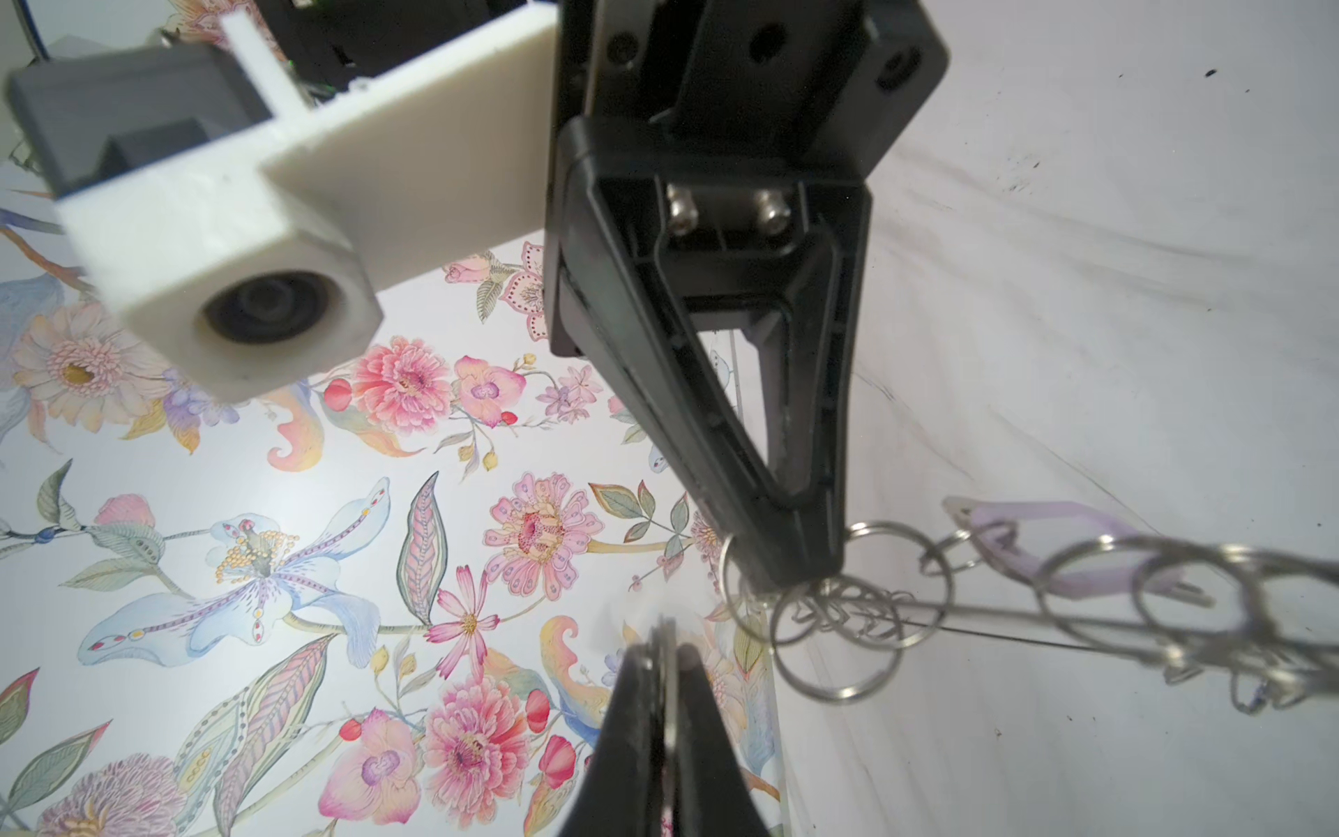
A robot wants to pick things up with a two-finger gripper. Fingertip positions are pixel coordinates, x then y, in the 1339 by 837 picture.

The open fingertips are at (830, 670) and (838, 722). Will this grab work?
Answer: Yes

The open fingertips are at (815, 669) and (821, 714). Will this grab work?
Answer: Yes

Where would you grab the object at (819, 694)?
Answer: [[842, 670], [855, 723]]

